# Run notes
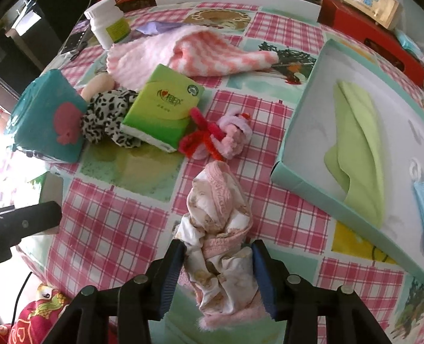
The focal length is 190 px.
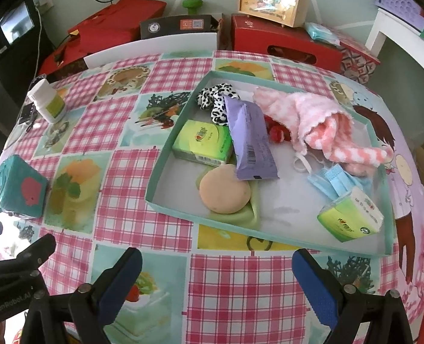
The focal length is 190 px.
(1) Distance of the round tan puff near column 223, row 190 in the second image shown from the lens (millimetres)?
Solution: roughly 179 mm
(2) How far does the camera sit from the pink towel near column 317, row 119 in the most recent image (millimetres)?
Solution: roughly 183 mm
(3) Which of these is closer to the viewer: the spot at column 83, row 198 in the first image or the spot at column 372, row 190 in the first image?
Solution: the spot at column 372, row 190 in the first image
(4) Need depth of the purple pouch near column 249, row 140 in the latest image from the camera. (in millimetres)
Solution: roughly 177 mm
